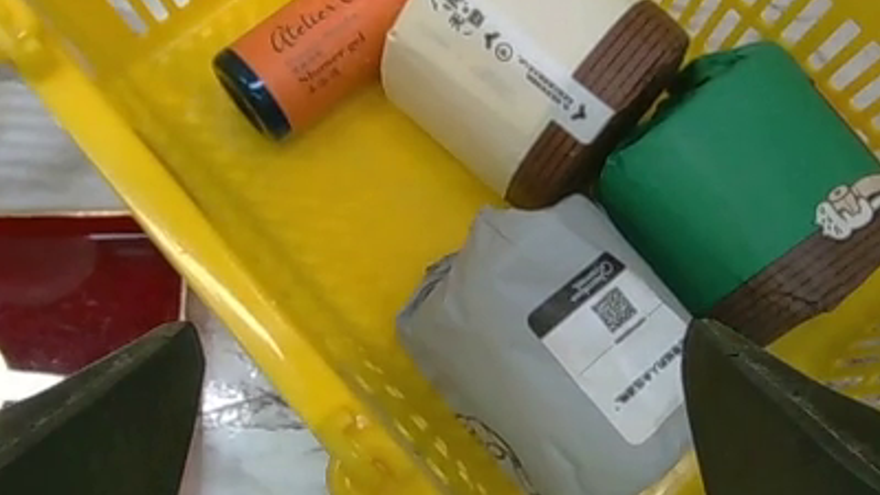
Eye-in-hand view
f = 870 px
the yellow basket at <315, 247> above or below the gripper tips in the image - Above.
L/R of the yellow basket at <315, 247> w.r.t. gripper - Left.
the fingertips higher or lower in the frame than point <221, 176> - Lower.
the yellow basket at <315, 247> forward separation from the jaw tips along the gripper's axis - 20.6 cm.
